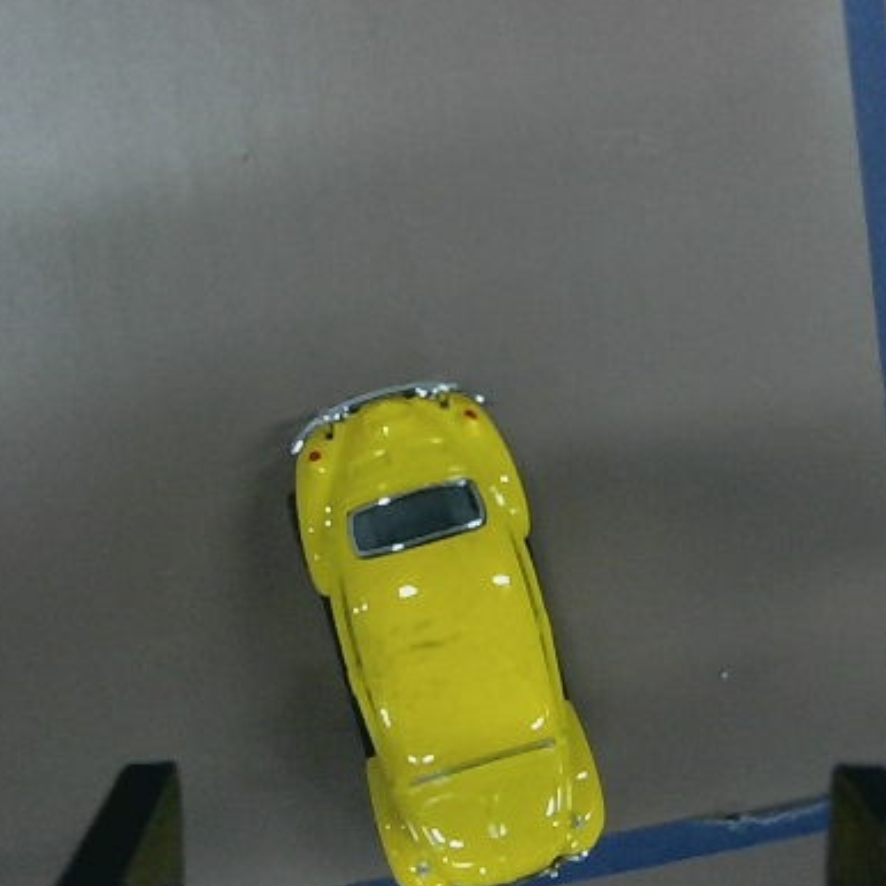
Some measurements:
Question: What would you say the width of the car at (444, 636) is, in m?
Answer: 0.041 m

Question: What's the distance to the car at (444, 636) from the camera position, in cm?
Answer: 20.1 cm

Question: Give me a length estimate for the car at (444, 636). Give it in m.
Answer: 0.100 m

